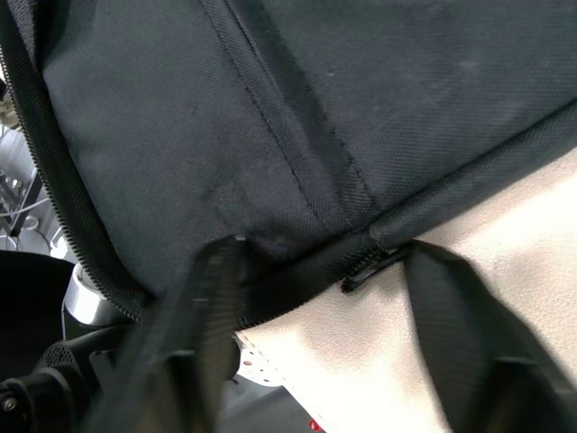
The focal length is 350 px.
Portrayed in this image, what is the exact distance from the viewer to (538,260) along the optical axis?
0.092 meters

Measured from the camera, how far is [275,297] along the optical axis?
0.099 m

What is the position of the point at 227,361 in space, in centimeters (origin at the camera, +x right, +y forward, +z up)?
(-1.3, 7.4, -3.1)

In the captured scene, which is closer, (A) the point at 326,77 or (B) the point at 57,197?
(A) the point at 326,77

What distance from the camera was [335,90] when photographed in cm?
9.3

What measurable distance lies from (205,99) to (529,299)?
0.356 feet

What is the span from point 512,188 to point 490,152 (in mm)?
15

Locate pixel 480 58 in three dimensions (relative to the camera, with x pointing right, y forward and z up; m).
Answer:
(0.046, 0.082, 0.037)

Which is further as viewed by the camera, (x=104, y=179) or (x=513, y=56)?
(x=104, y=179)

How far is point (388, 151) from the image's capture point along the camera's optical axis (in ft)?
0.281

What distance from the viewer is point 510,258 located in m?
0.093

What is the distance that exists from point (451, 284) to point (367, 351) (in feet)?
0.167

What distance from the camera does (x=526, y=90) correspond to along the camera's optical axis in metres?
0.079

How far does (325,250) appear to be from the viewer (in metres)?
0.093

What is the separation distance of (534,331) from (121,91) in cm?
14.1

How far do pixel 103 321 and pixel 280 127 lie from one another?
12.73 inches

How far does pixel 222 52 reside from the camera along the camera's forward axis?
0.107 meters

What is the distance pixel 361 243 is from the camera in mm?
88

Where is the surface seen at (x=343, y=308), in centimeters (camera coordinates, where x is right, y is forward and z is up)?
(1.8, 11.5, -3.1)
